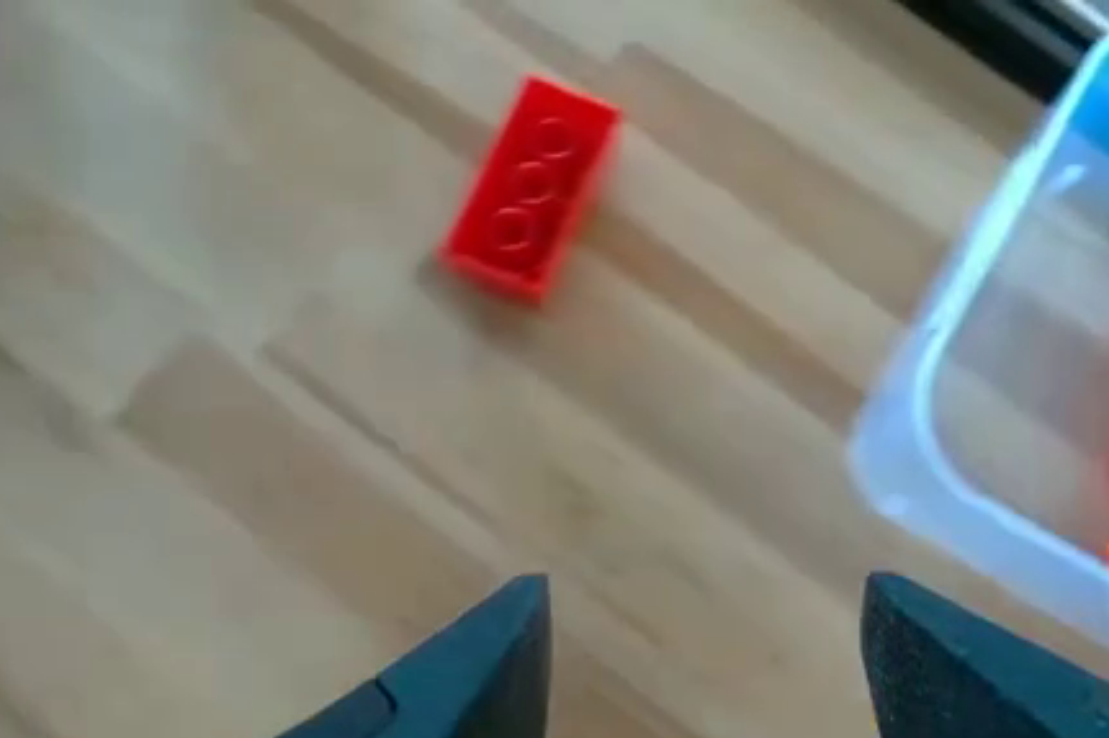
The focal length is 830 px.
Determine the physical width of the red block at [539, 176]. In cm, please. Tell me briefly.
About 3.4 centimetres across.

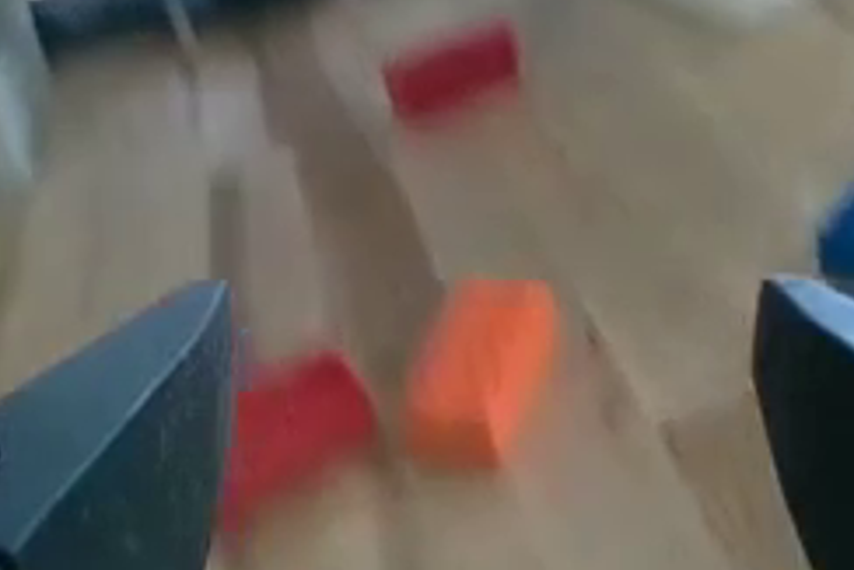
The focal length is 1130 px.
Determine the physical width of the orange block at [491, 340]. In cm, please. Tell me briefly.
About 3.7 centimetres across.

